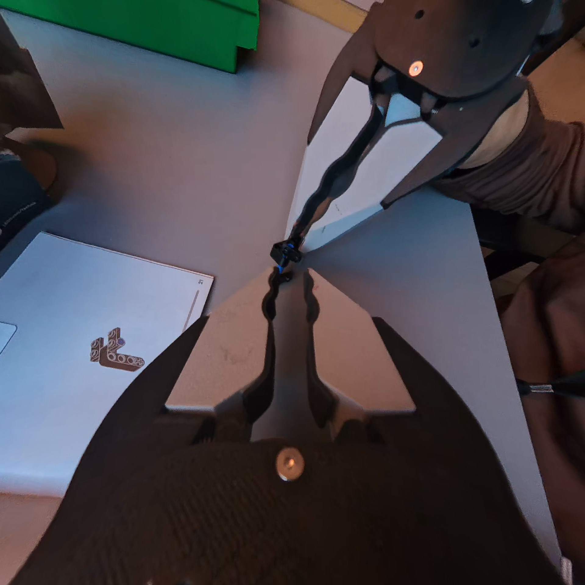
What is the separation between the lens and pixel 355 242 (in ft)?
0.690

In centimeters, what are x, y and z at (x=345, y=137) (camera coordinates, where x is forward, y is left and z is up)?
(14.2, -3.0, 9.0)

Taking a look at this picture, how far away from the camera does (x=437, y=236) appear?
0.241m

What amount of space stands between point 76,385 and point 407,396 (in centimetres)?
15.0

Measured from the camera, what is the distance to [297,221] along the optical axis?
0.532ft

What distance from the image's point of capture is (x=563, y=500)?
19.5cm

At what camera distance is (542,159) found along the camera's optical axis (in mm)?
237

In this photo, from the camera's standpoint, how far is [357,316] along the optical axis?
0.313ft

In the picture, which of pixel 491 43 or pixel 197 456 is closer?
pixel 197 456

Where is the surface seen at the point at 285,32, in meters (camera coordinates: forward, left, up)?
(0.310, 0.008, 0.328)

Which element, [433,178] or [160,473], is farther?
[433,178]

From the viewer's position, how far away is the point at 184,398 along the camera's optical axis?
6.6 centimetres

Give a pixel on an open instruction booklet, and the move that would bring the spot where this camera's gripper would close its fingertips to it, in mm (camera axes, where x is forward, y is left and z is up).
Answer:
(95,300), offset (-14, 111, -20)

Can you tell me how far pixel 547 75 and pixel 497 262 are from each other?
313.8cm

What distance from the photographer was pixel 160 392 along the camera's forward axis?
6.7cm

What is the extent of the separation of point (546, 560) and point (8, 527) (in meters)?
0.174

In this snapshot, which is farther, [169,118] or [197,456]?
[169,118]

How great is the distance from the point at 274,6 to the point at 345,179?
33.8 centimetres

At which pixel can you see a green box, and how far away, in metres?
[189,31], 0.218 metres
